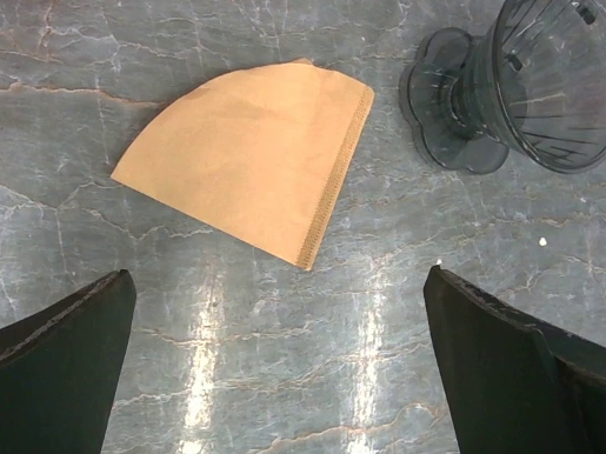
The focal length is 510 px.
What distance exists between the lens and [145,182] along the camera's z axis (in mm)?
248

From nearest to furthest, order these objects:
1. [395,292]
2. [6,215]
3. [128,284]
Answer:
[128,284] → [6,215] → [395,292]

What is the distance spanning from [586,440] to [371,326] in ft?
0.78

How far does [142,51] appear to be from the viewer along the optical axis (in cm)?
25.1

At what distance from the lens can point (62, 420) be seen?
0.328 feet

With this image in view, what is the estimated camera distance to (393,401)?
0.32 metres

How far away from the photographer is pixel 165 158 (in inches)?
9.86

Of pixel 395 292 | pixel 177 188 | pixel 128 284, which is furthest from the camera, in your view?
pixel 395 292

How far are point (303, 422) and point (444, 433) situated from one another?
4.15 inches

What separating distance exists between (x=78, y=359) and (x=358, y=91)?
235mm

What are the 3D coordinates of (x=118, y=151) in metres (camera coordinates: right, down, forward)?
(-0.091, -0.037, 0.246)

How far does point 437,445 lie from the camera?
33.3cm

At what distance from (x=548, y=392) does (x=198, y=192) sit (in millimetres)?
205

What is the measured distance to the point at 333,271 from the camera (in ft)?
0.98

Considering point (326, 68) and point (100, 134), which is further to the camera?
point (326, 68)

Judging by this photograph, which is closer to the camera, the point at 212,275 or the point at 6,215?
the point at 6,215

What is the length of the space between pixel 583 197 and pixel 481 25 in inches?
6.10

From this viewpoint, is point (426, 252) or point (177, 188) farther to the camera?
point (426, 252)

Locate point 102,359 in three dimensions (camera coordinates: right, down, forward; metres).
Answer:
(-0.049, 0.032, 0.121)

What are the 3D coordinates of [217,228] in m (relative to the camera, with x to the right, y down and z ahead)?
(-0.046, 0.001, 0.268)

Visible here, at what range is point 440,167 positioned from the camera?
333mm

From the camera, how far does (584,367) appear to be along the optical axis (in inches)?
3.15

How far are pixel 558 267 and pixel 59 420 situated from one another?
0.37m
